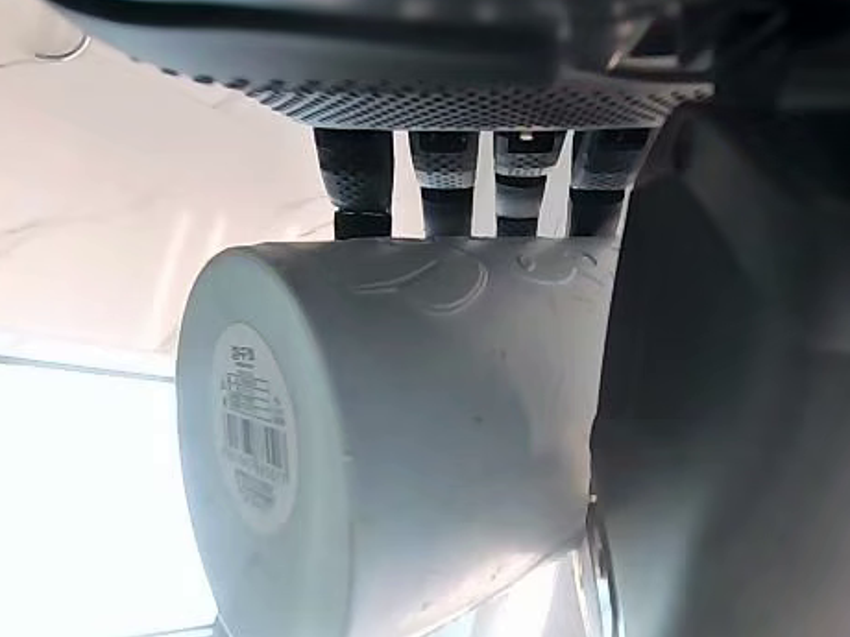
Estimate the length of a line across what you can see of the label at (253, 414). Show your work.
Real span: about 3.1 cm
Endpoints: (249, 325), (260, 531)
Span in pixels = sqrt((260 - 249)^2 + (531 - 325)^2) = 206 px
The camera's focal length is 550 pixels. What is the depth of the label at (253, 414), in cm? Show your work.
Distance = focal length * real span / span in pixels = 550 * 3.1 / 206 = 8.3 cm
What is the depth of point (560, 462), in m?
0.080
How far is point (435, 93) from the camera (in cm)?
6.6
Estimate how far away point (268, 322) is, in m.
0.077
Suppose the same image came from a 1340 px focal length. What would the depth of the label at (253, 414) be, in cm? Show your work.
Distance = focal length * real span / span in pixels = 1340 * 3.1 / 206 = 20.2 cm
